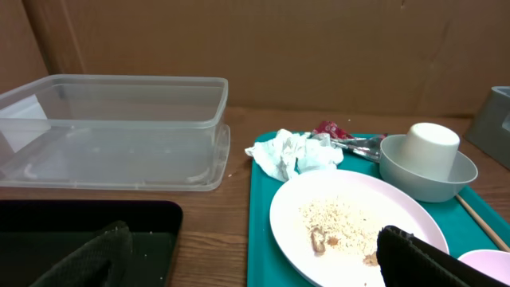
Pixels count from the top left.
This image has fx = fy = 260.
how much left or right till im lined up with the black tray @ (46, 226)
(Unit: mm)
235 mm left.

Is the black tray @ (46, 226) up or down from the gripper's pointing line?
Down.

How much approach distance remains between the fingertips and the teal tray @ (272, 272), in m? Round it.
0.10 m.

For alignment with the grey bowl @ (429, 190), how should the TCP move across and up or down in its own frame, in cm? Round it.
22 cm right and 12 cm down.

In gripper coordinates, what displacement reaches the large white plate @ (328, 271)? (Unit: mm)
72 mm right, 152 mm down and 102 mm forward.

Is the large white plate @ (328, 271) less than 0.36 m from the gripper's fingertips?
Yep.

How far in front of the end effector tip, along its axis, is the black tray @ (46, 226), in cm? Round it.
15 cm.

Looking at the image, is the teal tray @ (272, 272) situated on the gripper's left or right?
Right.

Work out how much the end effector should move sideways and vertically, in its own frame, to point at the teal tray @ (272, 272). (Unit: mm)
17 mm right and 154 mm down.

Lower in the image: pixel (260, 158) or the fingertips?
The fingertips.

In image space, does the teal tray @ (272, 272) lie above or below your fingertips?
Below.

